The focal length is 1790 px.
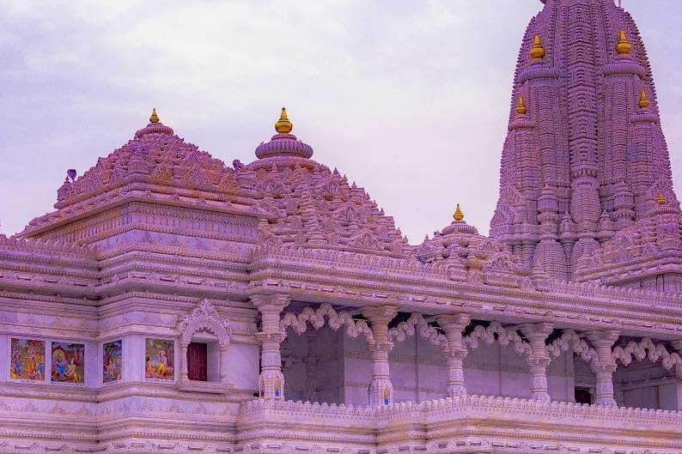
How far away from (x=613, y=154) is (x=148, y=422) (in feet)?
94.6

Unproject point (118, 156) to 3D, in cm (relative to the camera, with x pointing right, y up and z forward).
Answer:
(-592, 187, 4748)

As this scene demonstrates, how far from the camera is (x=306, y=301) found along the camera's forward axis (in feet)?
160

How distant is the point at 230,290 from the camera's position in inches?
1851

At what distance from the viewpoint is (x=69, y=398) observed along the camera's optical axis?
45.9m

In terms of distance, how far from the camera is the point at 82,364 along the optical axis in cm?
4664

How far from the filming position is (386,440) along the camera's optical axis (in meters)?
47.2

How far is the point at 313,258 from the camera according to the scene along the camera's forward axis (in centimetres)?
4788

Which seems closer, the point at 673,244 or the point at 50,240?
the point at 50,240

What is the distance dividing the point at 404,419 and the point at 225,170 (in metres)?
8.19

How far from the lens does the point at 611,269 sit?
60.7m

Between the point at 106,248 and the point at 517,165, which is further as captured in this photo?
the point at 517,165

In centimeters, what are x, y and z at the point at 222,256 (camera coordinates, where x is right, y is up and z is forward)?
(-313, -77, 4720)

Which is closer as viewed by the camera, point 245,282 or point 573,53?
point 245,282

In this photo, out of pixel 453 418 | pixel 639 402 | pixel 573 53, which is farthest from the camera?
pixel 573 53

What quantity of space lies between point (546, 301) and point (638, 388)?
8021 mm

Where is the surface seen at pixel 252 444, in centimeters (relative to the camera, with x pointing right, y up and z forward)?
(-228, -557, 4595)

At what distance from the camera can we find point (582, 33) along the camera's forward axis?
70.0 metres

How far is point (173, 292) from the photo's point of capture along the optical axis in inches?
1826

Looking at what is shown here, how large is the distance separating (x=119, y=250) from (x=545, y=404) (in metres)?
11.8

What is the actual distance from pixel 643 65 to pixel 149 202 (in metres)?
30.3

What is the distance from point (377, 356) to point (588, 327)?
25.2ft

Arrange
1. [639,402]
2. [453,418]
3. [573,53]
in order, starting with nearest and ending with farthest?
[453,418] → [639,402] → [573,53]
